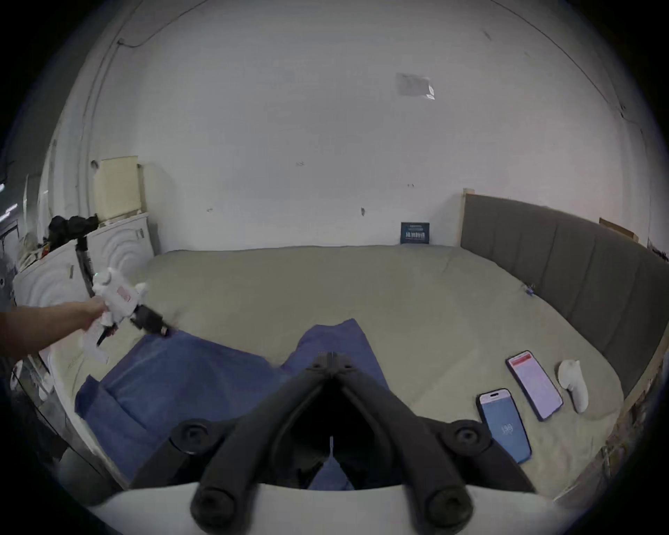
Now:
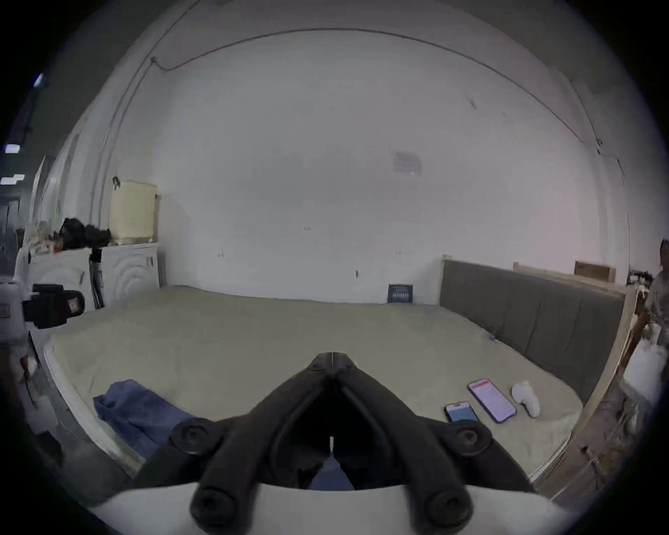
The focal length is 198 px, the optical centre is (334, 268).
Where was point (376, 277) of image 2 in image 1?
[386, 214]
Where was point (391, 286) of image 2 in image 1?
[404, 225]
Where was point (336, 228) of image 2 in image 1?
[334, 160]
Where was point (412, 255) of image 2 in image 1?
[427, 188]
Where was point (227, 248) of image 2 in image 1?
[215, 201]
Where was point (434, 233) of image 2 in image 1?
[452, 164]
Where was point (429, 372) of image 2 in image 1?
[456, 340]
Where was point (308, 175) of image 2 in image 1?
[296, 106]
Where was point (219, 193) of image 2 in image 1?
[200, 144]
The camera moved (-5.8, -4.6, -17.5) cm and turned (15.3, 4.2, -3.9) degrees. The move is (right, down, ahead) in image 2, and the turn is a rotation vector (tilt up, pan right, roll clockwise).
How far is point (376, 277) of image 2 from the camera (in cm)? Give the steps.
In image 1: (386, 214)
Lens distortion: small
With the camera's turn undone = (386, 214) rotated by (-15.3, -4.2, 3.9) degrees = (371, 272)
Shift in x = 371 - 376 = -5 px, too small to triangulate
Estimated depth ≈ 129.9 cm
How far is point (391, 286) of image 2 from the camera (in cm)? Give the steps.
In image 1: (404, 225)
Lens distortion: small
With the camera's turn undone = (404, 225) rotated by (-15.3, -4.2, 3.9) degrees = (388, 283)
Shift in x = 388 - 391 = -3 px, too small to triangulate
Estimated depth ≈ 130.5 cm
